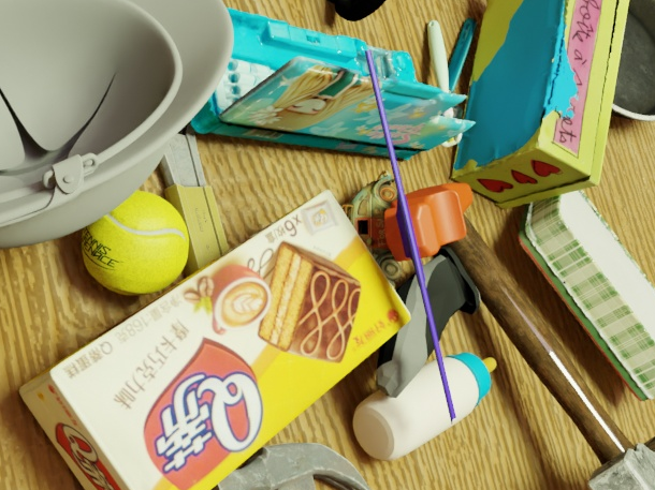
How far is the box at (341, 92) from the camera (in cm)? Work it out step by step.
Opposite edges: (225, 70), (474, 124)
Real span parallel to the image plane ≈ 18.9 cm
Span in pixels = √((474 − 225)² + (124 − 70)²) = 255 px
Focal length ≈ 990 px
Depth = focal length × real span ÷ span in pixels = 990 × 18.9 ÷ 255 = 73.4 cm
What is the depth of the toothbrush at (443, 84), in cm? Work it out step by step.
Opposite edges: (433, 19), (451, 145)
Real span parallel to the image plane ≈ 11.2 cm
Span in pixels = √((451 − 433)² + (145 − 19)²) = 127 px
Depth = focal length × real span ÷ span in pixels = 990 × 11.2 ÷ 127 = 87.3 cm
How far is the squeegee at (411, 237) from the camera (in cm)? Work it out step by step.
Opposite edges: (366, 51), (451, 420)
Real span parallel to the image plane ≈ 27.8 cm
Span in pixels = √((451 − 366)² + (420 − 51)²) = 379 px
Depth = focal length × real span ÷ span in pixels = 990 × 27.8 ÷ 379 = 72.6 cm
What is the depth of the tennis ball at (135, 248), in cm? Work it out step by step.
Opposite edges: (81, 242), (189, 242)
Real span parallel to the image plane ≈ 6.8 cm
Span in pixels = 189 − 81 = 108 px
Depth = focal length × real span ÷ span in pixels = 990 × 6.8 ÷ 108 = 62.3 cm
